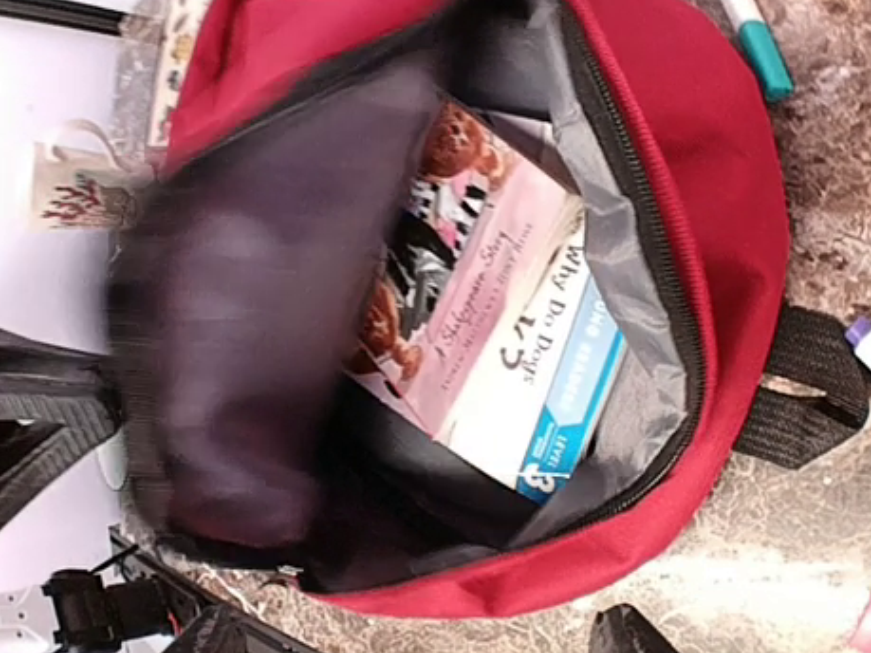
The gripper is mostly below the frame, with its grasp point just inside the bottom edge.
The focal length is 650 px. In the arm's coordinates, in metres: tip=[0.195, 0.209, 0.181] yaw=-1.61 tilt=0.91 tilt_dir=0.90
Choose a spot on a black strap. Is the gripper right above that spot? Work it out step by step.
Black strap: at (788, 431)
Spot straight below the gripper: (755, 462)
Gap right in the image ≈ 0.013 m
Gap up in the image ≈ 0.013 m
Image right, in the arm's axes = (cos(yaw), sin(yaw)) = (cos(-1.61), sin(-1.61)) = (-0.039, -0.999)
Image up, in the arm's axes = (-sin(yaw), cos(yaw)) = (0.999, -0.039)
Move = gap right × image right + gap up × image up = 0.013 × (-0.039, -0.999) + 0.013 × (0.999, -0.039) = (0.012, -0.013) m
Goal = tip + move = (0.195, 0.209) + (0.012, -0.013) = (0.207, 0.196) m
Distance to move = √(0.012² + (-0.013)²) = 0.018 m
Lined up (within 0.02 m)? 0.018 < 0.02, so yes
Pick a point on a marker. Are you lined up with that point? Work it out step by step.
Marker: at (759, 48)
Spot straight below the gripper: (755, 462)
Gap right in the image ≈ 0.014 m
Gap up in the image ≈ 0.153 m
Image right, in the arm's axes = (cos(yaw), sin(yaw)) = (cos(-1.61), sin(-1.61)) = (-0.039, -0.999)
Image up, in the arm's axes = (-sin(yaw), cos(yaw)) = (0.999, -0.039)
Move = gap right × image right + gap up × image up = 0.014 × (-0.039, -0.999) + 0.153 × (0.999, -0.039) = (0.152, -0.020) m
Goal = tip + move = (0.195, 0.209) + (0.152, -0.020) = (0.347, 0.189) m
Distance to move = √(0.152² + (-0.020)²) = 0.153 m
Lined up (within 0.02 m)? 0.153 ≥ 0.02, so no
